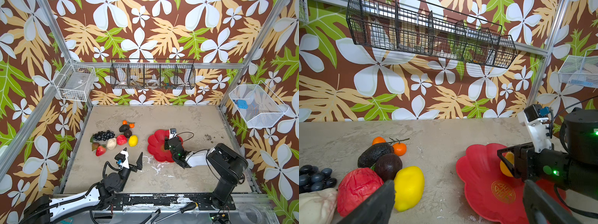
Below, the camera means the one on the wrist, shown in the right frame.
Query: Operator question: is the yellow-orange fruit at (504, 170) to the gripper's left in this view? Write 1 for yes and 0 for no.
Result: 0
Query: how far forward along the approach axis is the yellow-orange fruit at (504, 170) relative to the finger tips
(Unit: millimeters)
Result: approximately 179 millimeters
